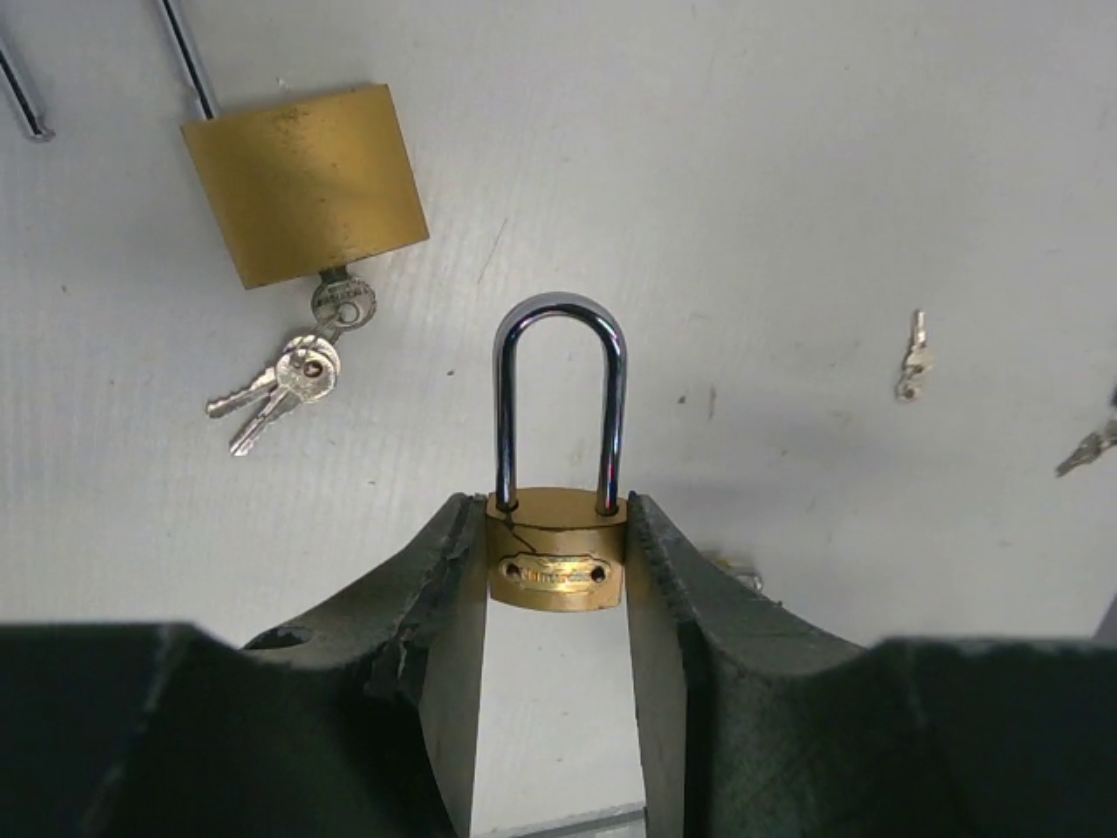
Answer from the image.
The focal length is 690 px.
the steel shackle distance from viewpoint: 116 millimetres.
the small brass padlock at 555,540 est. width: 25 millimetres.
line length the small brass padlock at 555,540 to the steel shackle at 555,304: 50 millimetres.
